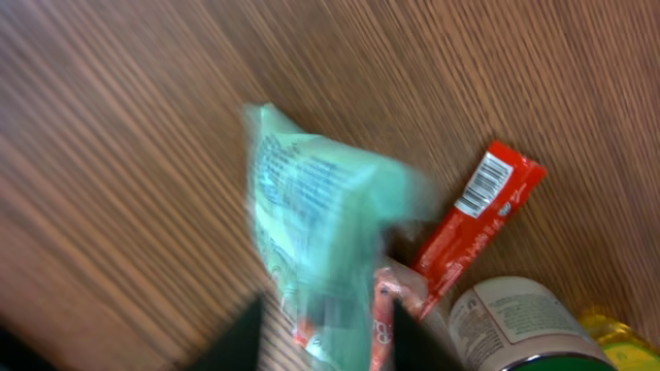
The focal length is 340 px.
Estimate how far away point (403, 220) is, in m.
0.194
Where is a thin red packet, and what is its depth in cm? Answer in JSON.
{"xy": [507, 175], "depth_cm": 17.0}
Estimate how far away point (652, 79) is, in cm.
15.8
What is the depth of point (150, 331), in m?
0.241
